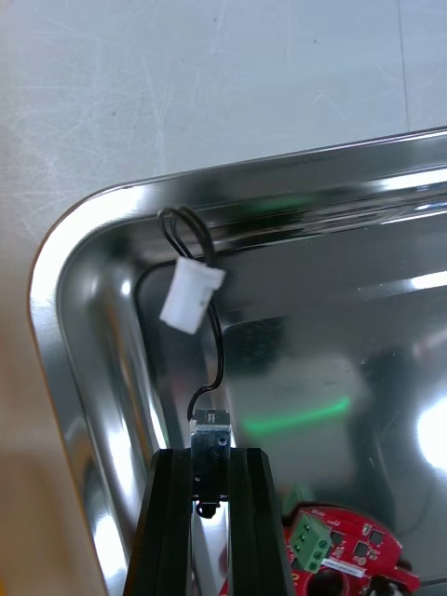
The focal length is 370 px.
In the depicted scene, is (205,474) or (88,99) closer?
(205,474)

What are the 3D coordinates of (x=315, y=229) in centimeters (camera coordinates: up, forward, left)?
(2.3, 14.3, -3.9)

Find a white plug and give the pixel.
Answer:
(191, 292)

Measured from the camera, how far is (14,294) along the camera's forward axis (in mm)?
148

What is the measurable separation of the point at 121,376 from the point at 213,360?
0.038 m

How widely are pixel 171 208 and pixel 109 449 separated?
3.54 inches

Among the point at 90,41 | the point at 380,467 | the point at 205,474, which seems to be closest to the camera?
the point at 205,474

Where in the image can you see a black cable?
(220,353)

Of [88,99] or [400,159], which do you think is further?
[88,99]

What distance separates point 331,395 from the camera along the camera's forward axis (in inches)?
6.18

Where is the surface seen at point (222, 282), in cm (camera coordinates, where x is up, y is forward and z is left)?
(0.3, 14.6, -0.3)

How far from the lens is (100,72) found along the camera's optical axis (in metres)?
0.133

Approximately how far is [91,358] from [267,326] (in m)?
0.069

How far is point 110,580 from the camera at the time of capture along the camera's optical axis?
5.31 inches

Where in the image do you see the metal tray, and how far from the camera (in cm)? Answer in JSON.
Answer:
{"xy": [55, 279], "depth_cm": 11.5}

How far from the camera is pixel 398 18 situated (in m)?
0.131

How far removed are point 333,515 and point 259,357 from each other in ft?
0.272

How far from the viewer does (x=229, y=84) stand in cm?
13.4

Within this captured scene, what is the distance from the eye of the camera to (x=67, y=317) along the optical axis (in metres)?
0.120

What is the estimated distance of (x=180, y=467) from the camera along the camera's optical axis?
0.098m
